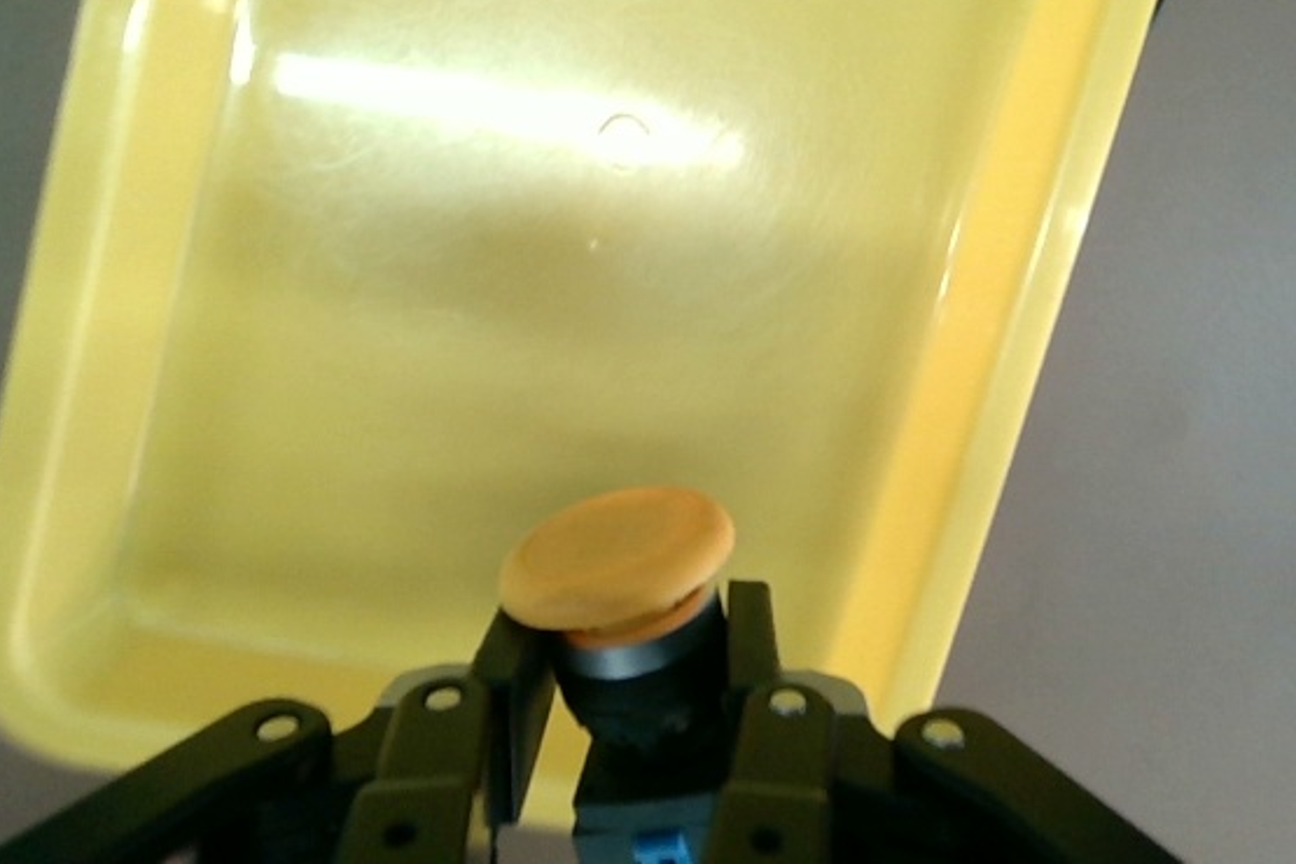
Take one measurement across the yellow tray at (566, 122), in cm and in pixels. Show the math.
Actual size ~ 27.5 cm
Edges: (33, 254), (1072, 254)
Size in the image = 1072 - 33 = 1039 px
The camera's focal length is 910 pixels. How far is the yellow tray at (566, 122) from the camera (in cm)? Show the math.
Depth = focal length * actual size / size in the image = 910 * 27.5 / 1039 = 24.1 cm
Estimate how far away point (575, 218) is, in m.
0.26
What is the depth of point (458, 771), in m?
0.10
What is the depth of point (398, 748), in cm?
10.8
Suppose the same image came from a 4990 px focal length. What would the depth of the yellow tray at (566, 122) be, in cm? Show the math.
Depth = focal length * actual size / size in the image = 4990 * 27.5 / 1039 = 132.1 cm
